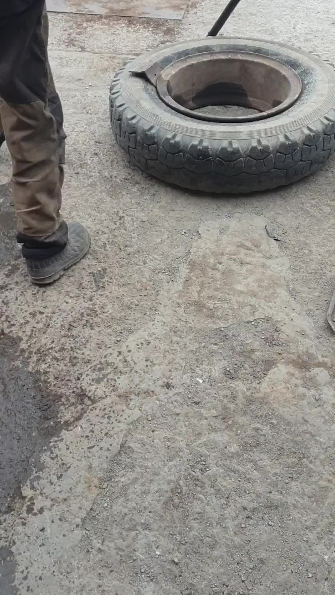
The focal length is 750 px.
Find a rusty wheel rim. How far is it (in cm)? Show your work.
Location: (229, 85)
Opposite edges: (156, 84), (301, 86)
Size in the image = sqrt((301 - 156)^2 + (86 - 84)^2) = 145 px
Actual size: about 57.6 cm
Depth = focal length * actual size / size in the image = 750 * 57.6 / 145 = 297.9 cm
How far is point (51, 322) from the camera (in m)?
2.202
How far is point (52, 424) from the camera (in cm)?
197.3
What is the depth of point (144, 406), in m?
1.997
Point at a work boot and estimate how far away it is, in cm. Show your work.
Location: (60, 259)
Opposite edges: (32, 281), (88, 233)
Size in the image = sqrt((88 - 32)^2 + (281 - 233)^2) = 74 px
Actual size: about 23.0 cm
Depth = focal length * actual size / size in the image = 750 * 23.0 / 74 = 233.1 cm
